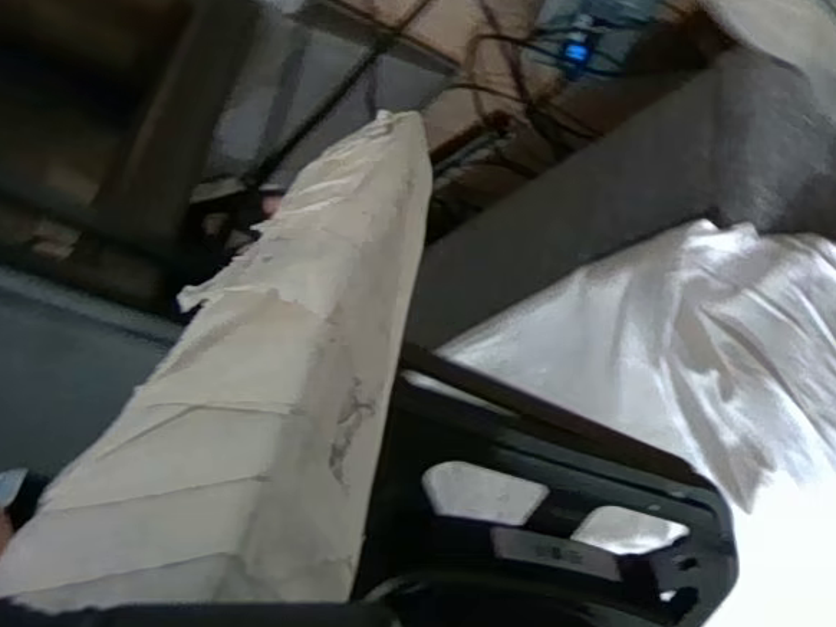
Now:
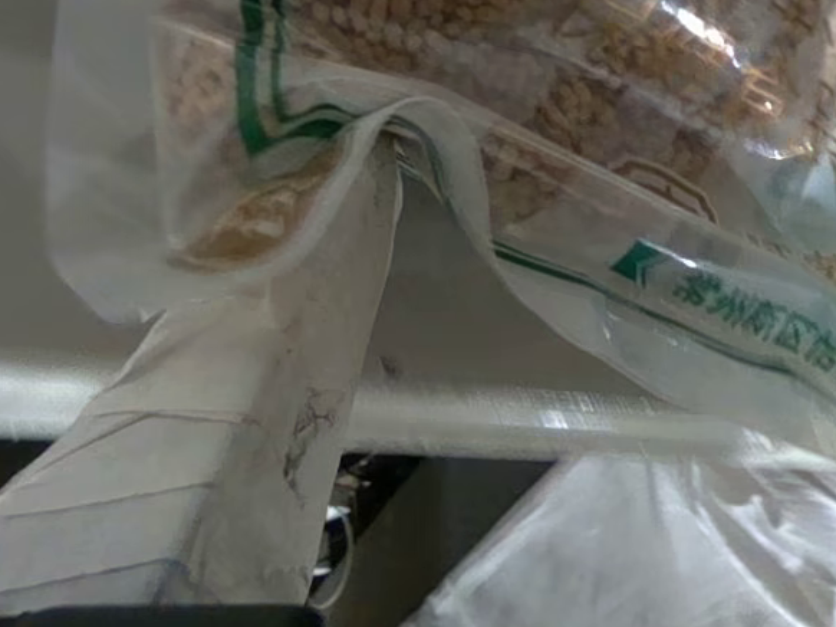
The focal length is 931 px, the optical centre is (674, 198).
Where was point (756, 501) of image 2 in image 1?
[712, 374]
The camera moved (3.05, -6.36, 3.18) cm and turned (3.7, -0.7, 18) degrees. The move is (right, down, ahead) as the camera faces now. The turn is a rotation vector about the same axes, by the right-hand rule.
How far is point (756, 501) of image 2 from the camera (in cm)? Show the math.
Same point in image 1: (712, 374)
Lens distortion: small
Without the rotation = (712, 374) rotated by (-3.7, 0.7, -18) degrees = (787, 414)
Disparity in y = 414 - 501 = -87 px
Pixels from centre = 414 - 198 = 216 px
Depth = (focal length * move down - pixels from centre * move ahead) / disparity = (931 * (-6.36) - 216 * 3.18) / (-87) = (-5921.16 - 686.88) / (-87) = -6608.04 / (-87) = 76.0 cm
